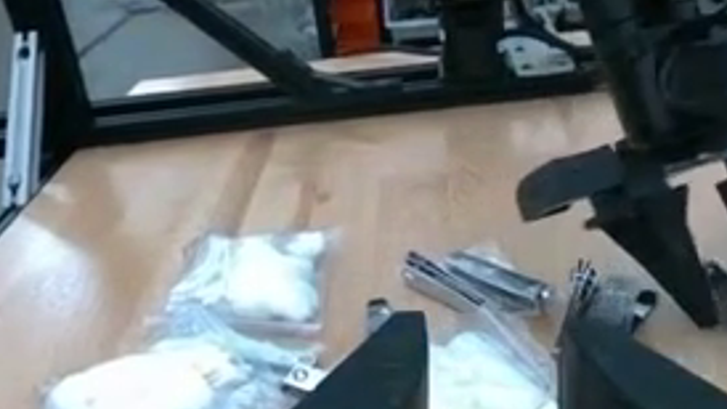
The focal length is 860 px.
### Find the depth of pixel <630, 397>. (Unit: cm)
7.9 centimeters

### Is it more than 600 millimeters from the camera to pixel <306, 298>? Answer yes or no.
no

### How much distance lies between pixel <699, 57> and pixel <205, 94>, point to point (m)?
0.495 meters

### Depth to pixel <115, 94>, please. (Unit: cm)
83.0 centimeters

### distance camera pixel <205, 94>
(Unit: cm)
77.8 centimeters

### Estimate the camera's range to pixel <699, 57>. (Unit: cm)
37.9 centimeters

